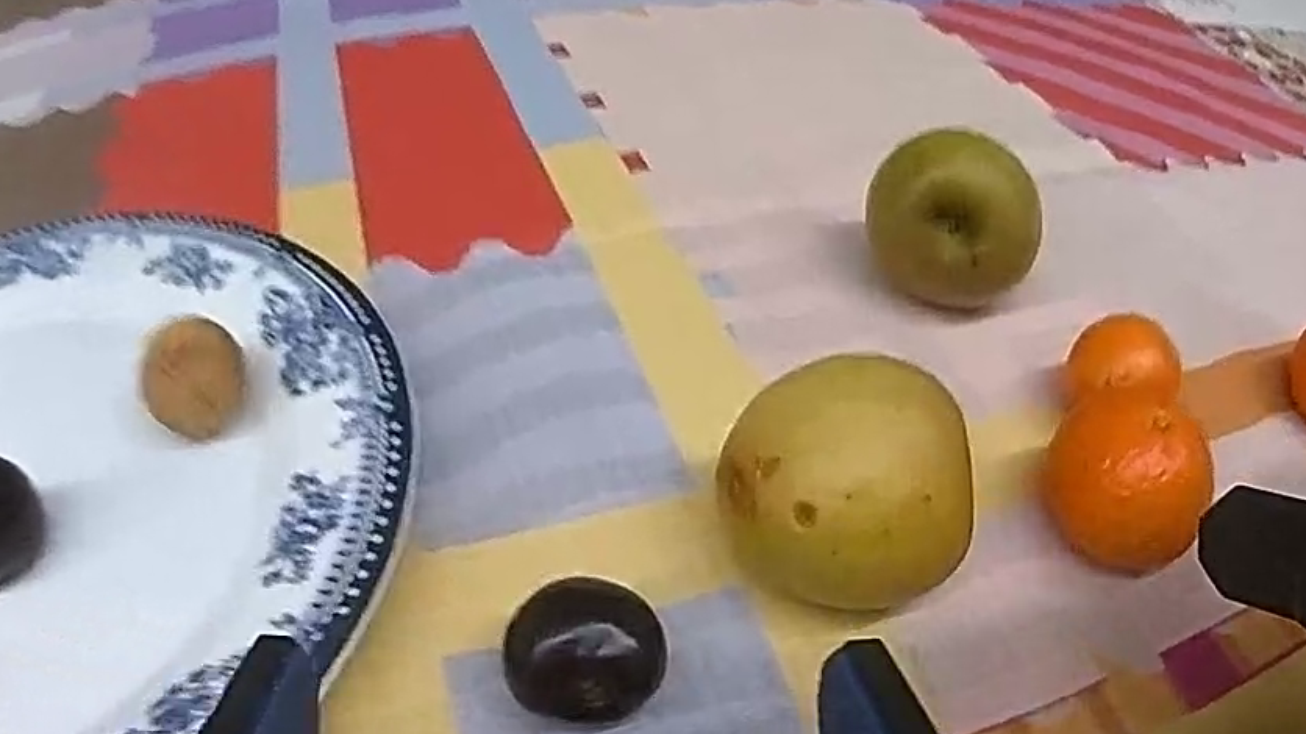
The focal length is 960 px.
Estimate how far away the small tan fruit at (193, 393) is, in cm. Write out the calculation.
Physical span ~ 2.8 cm
Edge pixels: (193, 317), (193, 441)
Span in pixels = 441 - 317 = 124 px
Distance from the camera = focal length * physical span / span in pixels = 960 * 2.8 / 124 = 21.7 cm
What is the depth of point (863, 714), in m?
0.10
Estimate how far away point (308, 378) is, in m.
0.22
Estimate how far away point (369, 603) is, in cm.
16.8
